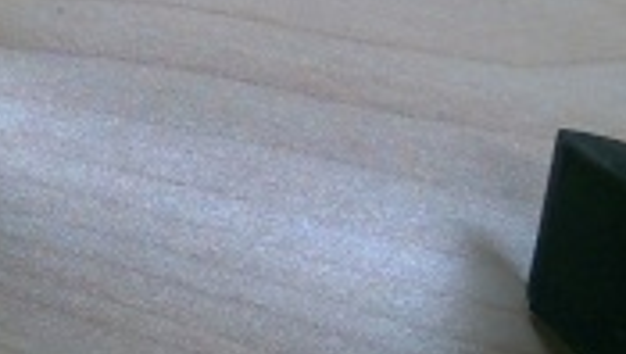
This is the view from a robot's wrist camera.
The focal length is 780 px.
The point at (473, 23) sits 168 millimetres from the camera.
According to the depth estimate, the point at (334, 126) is 152 millimetres from the camera.
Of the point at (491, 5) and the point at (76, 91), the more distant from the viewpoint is the point at (491, 5).
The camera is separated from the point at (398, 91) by 158 millimetres.
